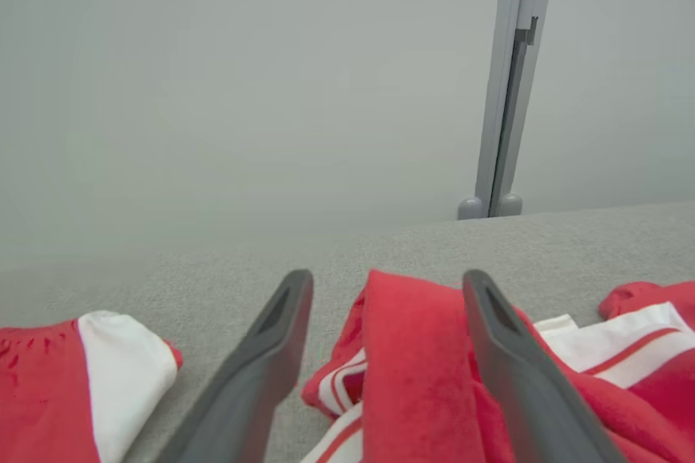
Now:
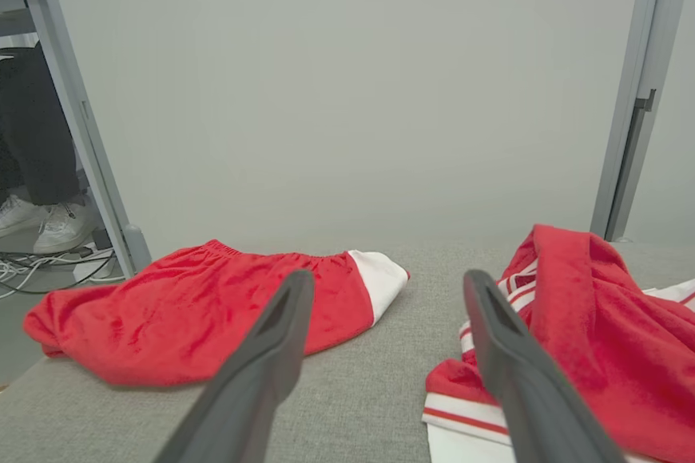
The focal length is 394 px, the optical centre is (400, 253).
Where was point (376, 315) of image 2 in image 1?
[108, 462]
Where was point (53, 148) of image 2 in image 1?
out of view
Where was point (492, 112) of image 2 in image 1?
[343, 50]
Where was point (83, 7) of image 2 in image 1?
out of view
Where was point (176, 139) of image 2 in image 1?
out of view
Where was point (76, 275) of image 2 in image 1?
out of view
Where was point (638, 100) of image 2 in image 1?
[519, 31]
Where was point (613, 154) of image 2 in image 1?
[494, 99]
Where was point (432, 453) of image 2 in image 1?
out of view
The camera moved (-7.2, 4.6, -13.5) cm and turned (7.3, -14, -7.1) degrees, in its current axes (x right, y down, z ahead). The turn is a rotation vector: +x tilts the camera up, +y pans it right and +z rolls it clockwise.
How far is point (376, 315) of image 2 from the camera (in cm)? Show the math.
Same point in image 1: (108, 462)
Lens distortion: too large to triangulate
Depth by eye ≈ 30.6 cm
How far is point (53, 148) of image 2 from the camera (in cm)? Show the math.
Same point in image 1: out of view, so can't triangulate
Depth by eye ≈ 117.5 cm
